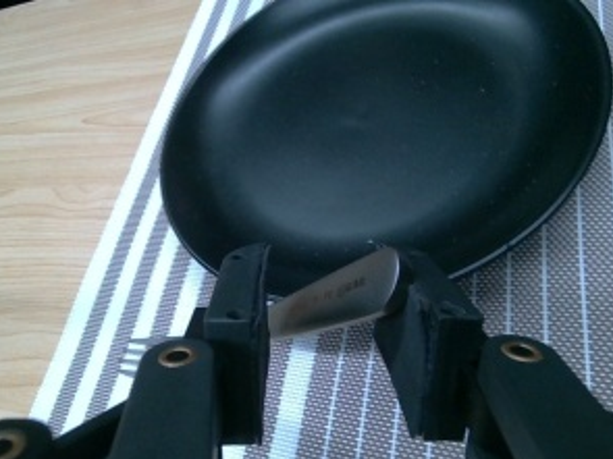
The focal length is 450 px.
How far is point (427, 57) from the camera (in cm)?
23.5
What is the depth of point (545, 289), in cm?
17.5
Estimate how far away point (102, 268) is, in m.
0.265
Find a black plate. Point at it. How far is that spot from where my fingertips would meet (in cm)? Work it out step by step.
Where the fingertips would meet: pixel (321, 275), depth ≈ 11.2 cm
Black plate: pixel (391, 121), depth ≈ 22.6 cm
Ahead = object depth - fingertip depth = 22.6 - 11.2 = 11.4 cm
Right of the fingertips ≈ 4.4 cm
Down from the fingertips ≈ -7.0 cm
Straight-line distance = sqrt(ahead^2 + right^2 + down^2) = sqrt(11.4^2 + 4.4^2 + (-7.0)^2) = 14.1 cm
